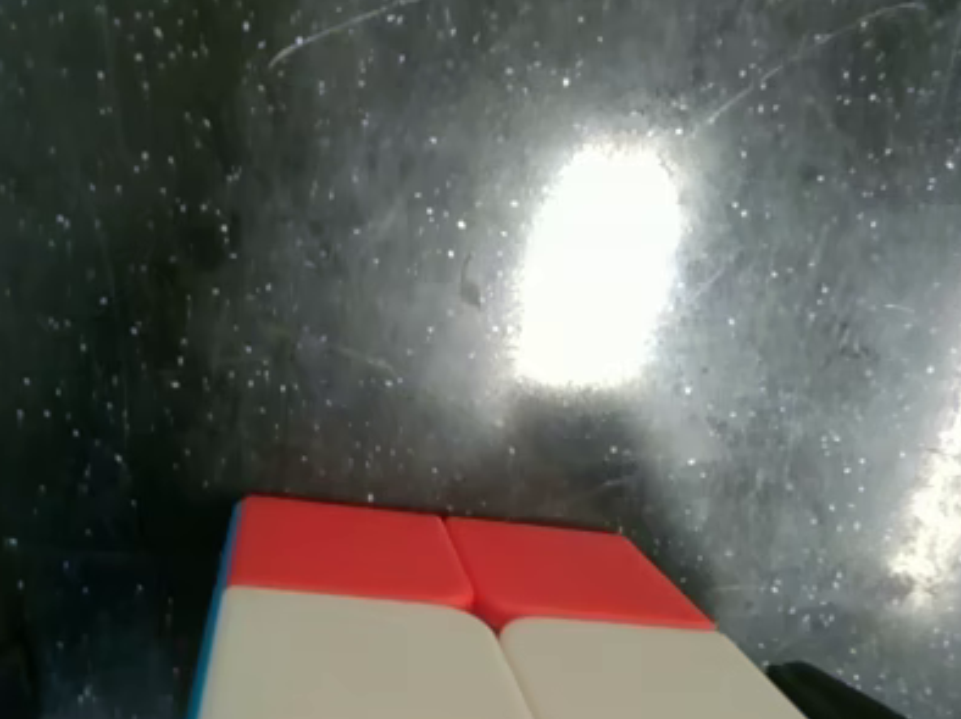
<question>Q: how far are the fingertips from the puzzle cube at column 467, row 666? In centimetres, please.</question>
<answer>3.4</answer>
